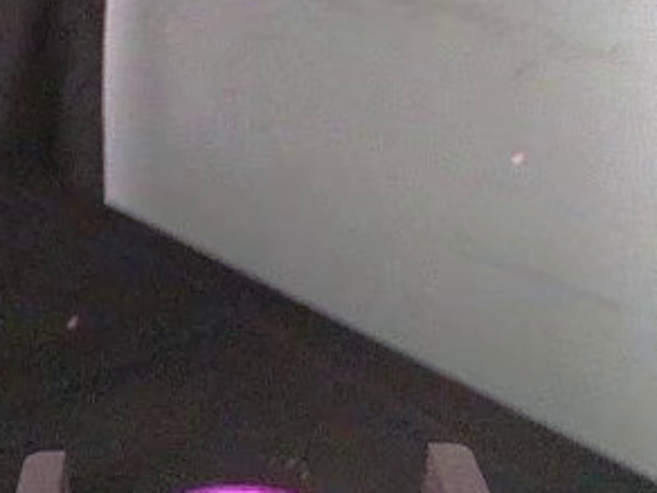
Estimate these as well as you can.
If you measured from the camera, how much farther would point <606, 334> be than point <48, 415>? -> ~36.4cm
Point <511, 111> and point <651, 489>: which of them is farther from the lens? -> Point <511, 111>
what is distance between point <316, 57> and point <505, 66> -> ~18.7cm
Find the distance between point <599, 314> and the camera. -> ~75.3cm
